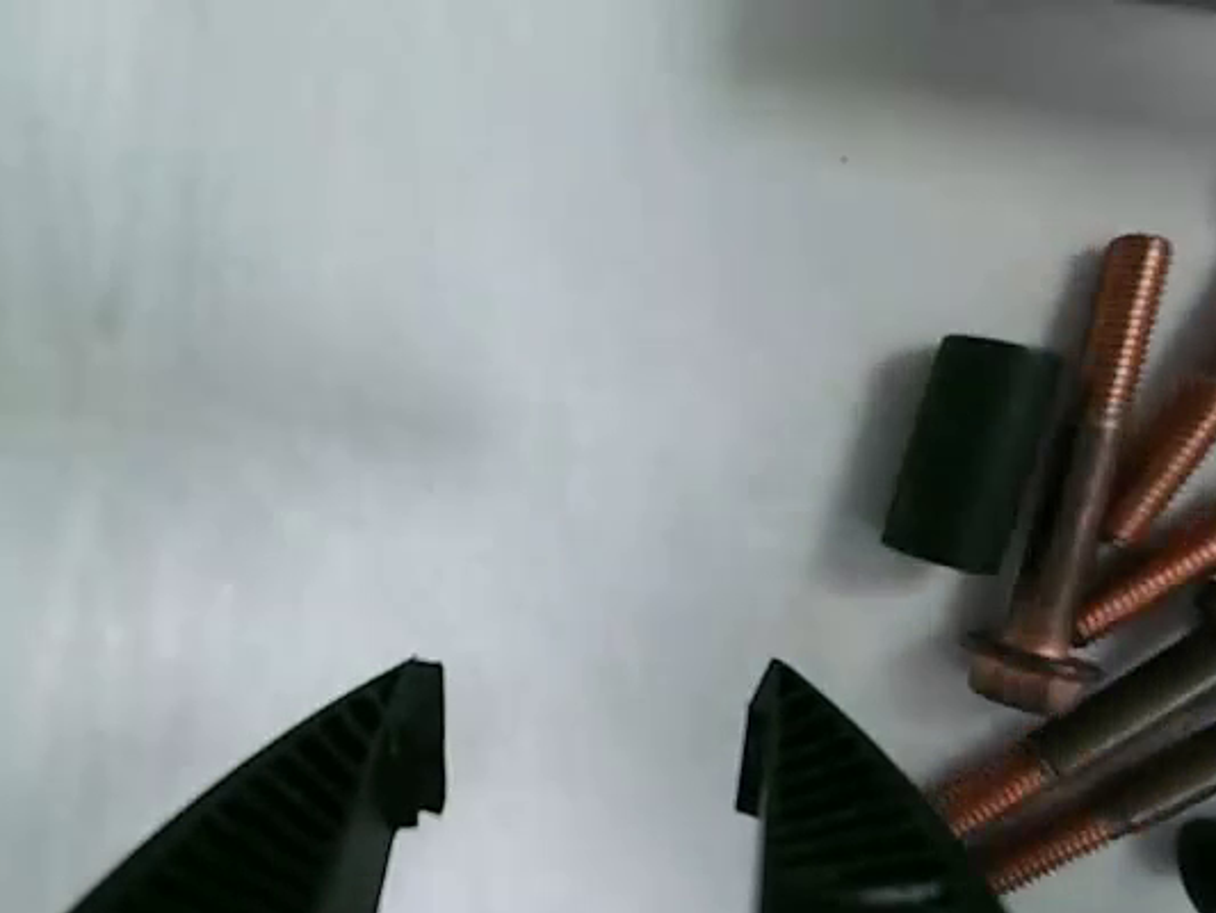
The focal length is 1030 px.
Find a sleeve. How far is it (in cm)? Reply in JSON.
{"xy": [973, 453], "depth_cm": 15.9}
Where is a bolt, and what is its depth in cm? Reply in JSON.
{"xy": [1080, 469], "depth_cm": 16.4}
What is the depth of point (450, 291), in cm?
17.0
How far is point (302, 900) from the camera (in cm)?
9.1
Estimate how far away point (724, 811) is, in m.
0.18
